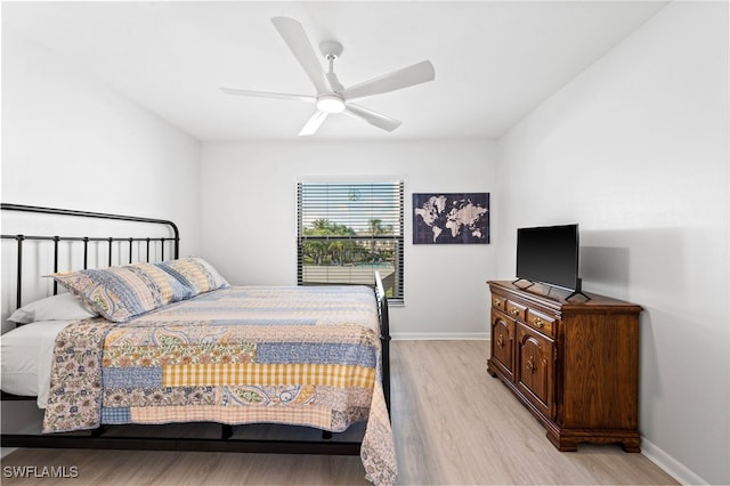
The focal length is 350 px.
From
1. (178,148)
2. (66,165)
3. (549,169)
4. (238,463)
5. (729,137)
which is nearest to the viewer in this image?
(729,137)

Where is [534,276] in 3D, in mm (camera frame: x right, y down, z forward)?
(1367, 272, 2809)

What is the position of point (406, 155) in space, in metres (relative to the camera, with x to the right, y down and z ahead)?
(0.52, -1.10, 4.39)

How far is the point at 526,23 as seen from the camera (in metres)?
2.04

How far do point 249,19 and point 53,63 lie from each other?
1466 mm

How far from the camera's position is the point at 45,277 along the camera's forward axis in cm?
227

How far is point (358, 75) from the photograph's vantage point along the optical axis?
8.71ft

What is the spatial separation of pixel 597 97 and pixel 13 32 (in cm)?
379

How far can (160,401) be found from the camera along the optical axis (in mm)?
1806

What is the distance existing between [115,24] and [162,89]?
0.89m

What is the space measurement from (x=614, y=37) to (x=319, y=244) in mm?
3408

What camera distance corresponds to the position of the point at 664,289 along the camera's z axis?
193 cm

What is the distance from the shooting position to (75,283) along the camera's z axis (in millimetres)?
2061

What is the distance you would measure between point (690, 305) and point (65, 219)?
3872 millimetres

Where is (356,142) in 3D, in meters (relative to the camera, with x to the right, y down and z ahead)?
(-0.11, -1.27, 4.37)

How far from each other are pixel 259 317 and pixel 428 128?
112 inches

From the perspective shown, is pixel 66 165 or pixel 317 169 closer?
pixel 66 165

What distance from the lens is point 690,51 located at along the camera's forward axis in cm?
179

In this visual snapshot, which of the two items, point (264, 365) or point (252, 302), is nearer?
point (264, 365)

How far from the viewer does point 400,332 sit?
14.4 ft

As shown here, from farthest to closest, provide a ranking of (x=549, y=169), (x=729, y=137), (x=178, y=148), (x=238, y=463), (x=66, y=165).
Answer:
(x=178, y=148) > (x=549, y=169) > (x=66, y=165) > (x=238, y=463) > (x=729, y=137)

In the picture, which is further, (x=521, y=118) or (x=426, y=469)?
(x=521, y=118)

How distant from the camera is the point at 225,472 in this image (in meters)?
1.90
